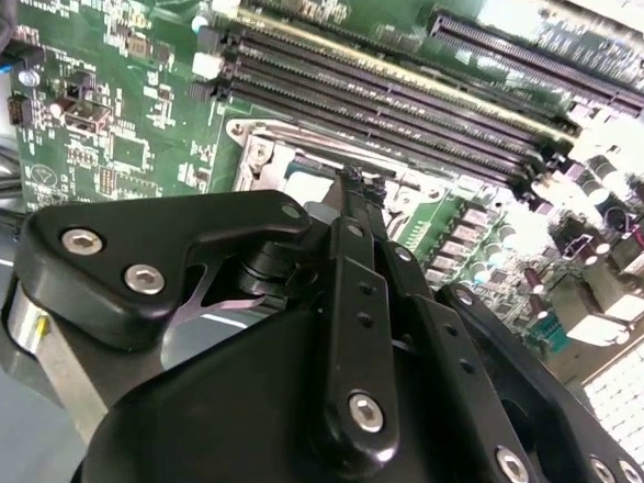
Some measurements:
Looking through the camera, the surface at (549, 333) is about 25.4 cm away.
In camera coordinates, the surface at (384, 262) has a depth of 11.9 cm.
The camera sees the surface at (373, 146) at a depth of 18.8 cm.
